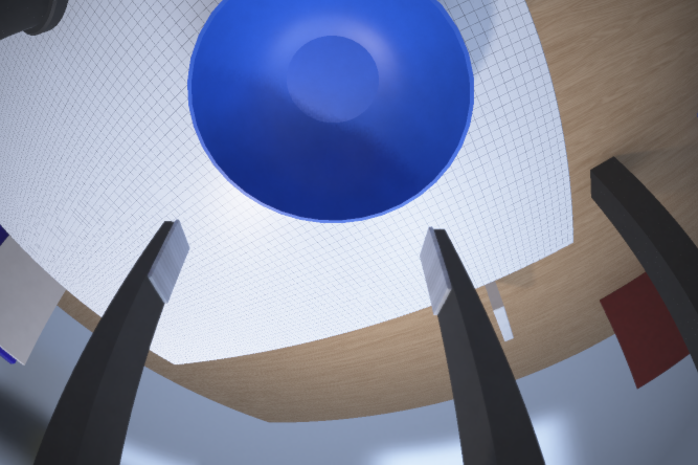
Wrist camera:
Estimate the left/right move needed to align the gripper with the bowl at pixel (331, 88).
0.01 metres to the right
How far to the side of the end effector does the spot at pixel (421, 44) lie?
0.07 metres to the right
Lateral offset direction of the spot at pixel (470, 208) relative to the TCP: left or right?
right
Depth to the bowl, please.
0.24 metres
